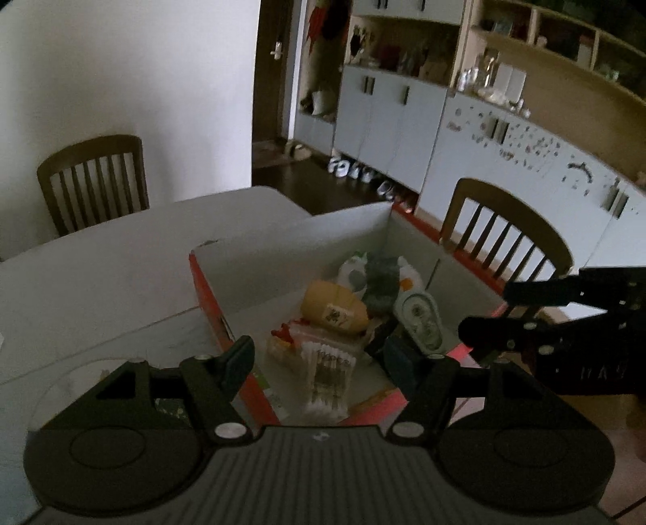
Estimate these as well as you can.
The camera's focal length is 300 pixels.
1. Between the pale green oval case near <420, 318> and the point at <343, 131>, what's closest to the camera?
pale green oval case near <420, 318>
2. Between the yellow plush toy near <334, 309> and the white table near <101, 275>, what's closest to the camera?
yellow plush toy
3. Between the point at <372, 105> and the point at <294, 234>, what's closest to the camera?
point at <294, 234>
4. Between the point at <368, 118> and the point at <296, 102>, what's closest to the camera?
point at <368, 118>
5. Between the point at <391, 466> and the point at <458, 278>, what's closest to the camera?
point at <391, 466>
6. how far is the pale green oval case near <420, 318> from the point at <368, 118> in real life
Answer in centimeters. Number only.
223.4
